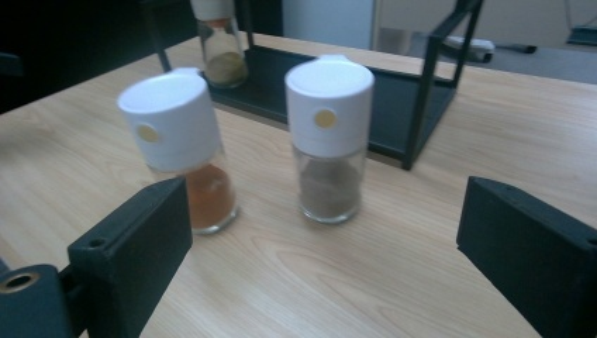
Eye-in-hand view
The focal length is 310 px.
I want to know how far the spot at pixel (556, 171) is from the camera. Use cm. Answer in JSON.
=> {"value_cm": 31.4}
Could you estimate how far the spot at pixel (271, 138) is from the camera? Use cm. Answer in JSON.
=> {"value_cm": 39.8}
How much farther from the viewer is the spot at pixel (271, 279) than the spot at pixel (572, 255)? Use cm. Answer in JSON.
=> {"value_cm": 18.1}
Distance, the spot at pixel (514, 30) to the spot at pixel (271, 138)? Use cm. Answer in JSON.
=> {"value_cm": 142.2}
Under 180 centimeters from the camera, the spot at pixel (514, 30)? Answer in JSON.
=> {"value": true}
depth from camera for the spot at pixel (293, 114)
Use cm. Answer in JSON.
=> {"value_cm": 21.4}
How much is the distance from the spot at pixel (271, 279) to the spot at pixel (556, 171)? Use cm. Answer in JSON.
=> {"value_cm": 31.1}
In this picture, how far from the camera is the spot at pixel (321, 307)? Use cm. Answer in JSON.
=> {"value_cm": 22.2}
